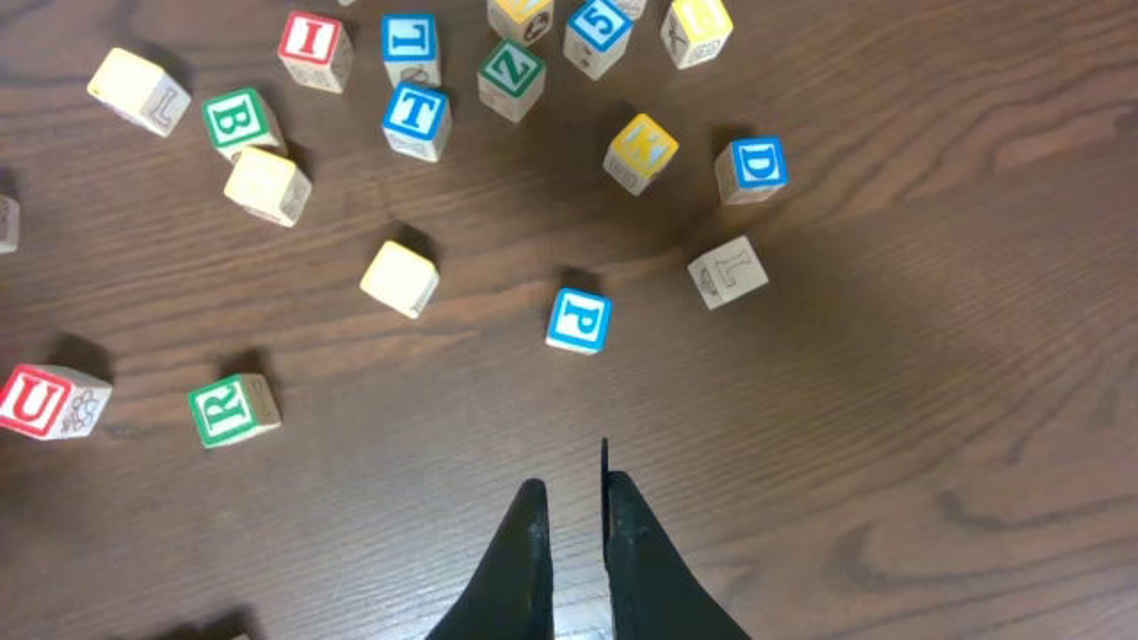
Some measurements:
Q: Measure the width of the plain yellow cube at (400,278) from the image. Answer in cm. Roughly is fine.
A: 3cm
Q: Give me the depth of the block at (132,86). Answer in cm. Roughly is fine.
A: 31cm
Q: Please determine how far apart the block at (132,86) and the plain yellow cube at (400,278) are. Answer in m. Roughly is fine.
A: 0.18m
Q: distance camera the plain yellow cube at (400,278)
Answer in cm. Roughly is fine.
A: 31cm
